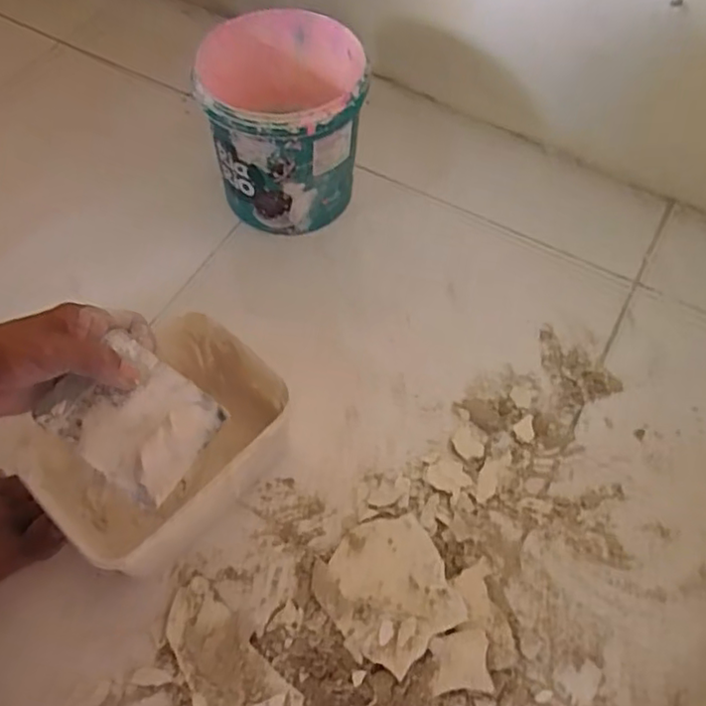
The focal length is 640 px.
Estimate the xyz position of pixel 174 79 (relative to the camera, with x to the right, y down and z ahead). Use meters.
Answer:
(-0.238, -0.363, 0.841)

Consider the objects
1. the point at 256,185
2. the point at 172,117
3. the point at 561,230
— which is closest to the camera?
the point at 256,185

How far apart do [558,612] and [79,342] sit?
416mm

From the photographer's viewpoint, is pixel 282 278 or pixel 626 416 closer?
pixel 626 416

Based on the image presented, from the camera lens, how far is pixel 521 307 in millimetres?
671

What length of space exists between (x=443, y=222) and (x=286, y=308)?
20.5cm

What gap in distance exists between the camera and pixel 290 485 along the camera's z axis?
56.4 centimetres

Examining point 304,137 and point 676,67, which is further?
point 676,67

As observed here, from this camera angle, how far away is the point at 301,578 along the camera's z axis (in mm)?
521

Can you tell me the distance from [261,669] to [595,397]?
1.240 ft

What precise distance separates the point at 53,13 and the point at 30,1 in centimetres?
7.7

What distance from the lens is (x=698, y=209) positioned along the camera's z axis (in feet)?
2.382

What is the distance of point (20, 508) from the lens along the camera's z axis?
53.5cm

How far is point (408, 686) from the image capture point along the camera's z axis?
47.7 cm

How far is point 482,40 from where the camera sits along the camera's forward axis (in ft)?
2.495

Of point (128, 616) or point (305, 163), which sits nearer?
point (128, 616)

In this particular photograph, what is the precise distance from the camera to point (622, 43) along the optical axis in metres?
0.672

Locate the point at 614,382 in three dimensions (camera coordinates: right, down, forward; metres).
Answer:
(0.247, 0.028, 0.620)

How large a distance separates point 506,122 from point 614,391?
374mm

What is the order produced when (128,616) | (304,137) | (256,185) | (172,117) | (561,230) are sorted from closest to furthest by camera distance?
(128,616) < (304,137) < (256,185) < (561,230) < (172,117)

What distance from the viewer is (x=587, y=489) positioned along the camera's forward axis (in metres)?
0.569

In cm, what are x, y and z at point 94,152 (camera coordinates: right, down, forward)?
(-36.1, -28.0, 87.8)

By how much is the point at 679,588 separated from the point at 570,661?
4.39 inches
